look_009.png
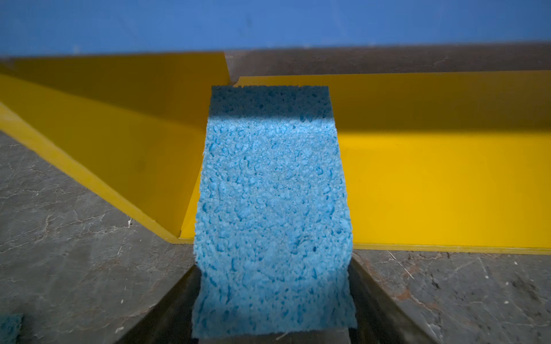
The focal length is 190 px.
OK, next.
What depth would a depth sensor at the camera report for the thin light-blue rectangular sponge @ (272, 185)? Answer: 95 millimetres.
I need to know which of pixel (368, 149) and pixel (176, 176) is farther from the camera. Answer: Pixel (368, 149).
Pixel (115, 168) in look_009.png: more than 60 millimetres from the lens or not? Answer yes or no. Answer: Yes.
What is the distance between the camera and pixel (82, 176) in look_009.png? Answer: 77 millimetres.
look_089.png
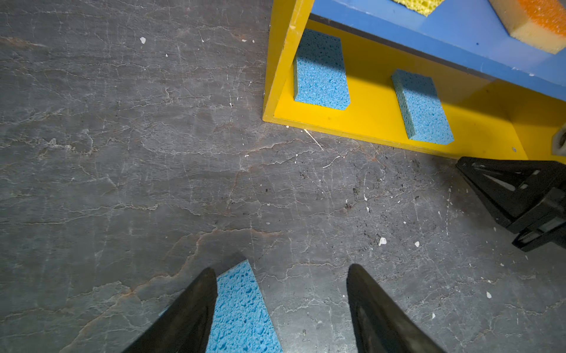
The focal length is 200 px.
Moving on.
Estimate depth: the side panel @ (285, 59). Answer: 171 millimetres.
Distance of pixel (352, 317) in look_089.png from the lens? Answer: 90 millimetres.
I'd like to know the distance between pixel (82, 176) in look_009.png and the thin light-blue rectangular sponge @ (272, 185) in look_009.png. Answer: 78 millimetres.
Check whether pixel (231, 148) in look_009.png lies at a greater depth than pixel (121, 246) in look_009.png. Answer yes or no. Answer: No.
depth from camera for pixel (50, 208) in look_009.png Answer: 169 millimetres.
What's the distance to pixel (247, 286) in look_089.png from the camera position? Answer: 175 millimetres.
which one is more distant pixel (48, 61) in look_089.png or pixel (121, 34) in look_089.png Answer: Pixel (121, 34) in look_089.png.
